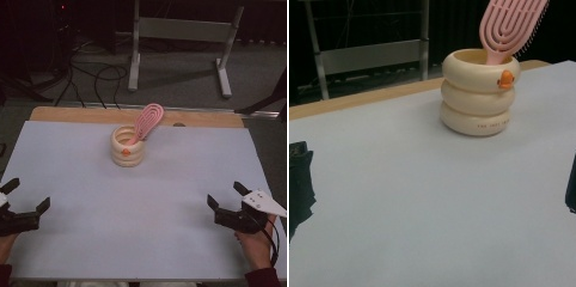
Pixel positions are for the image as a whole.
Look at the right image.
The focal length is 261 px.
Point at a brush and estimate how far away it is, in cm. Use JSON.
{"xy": [510, 24], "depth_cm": 33.2}
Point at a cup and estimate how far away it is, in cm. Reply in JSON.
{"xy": [479, 92], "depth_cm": 32.6}
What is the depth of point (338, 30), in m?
1.849
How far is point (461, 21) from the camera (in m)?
2.297
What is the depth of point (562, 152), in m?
0.333
